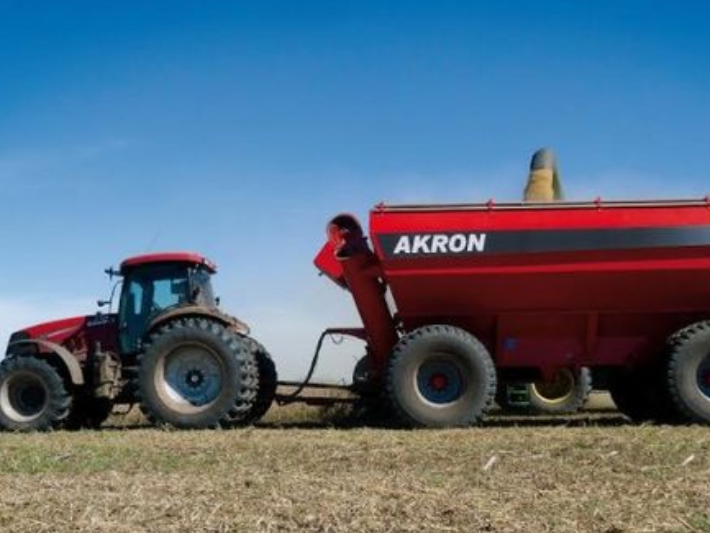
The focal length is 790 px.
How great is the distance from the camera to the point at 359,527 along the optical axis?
4046mm

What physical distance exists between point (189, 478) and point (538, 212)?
4.87 metres

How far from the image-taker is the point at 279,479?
211 inches

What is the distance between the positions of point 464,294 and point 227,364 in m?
2.86

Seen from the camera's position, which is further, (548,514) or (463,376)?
(463,376)

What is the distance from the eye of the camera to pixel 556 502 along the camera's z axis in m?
4.37

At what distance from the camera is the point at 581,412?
461 inches

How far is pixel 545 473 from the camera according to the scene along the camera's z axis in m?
5.32

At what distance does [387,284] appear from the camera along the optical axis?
9153 millimetres

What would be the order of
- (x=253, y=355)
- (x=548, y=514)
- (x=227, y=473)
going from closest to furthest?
(x=548, y=514) → (x=227, y=473) → (x=253, y=355)

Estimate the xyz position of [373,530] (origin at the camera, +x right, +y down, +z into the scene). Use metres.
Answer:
(0.09, 1.34, 4.00)

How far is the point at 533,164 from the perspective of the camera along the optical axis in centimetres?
982

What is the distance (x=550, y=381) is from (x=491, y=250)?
2773 mm

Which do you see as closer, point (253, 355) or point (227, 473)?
point (227, 473)

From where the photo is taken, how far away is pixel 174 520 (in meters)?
4.36

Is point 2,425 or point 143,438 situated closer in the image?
point 143,438

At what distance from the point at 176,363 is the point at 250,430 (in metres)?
1.35

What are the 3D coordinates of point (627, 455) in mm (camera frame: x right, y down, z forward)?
(2097, 1454, 5978)

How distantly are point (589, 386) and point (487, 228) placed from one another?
154 inches

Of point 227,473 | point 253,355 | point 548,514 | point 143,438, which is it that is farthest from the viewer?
point 253,355

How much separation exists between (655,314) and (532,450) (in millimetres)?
3355

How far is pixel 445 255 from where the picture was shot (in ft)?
28.5

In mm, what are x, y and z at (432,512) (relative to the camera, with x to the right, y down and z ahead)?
(416, 1321, 4230)
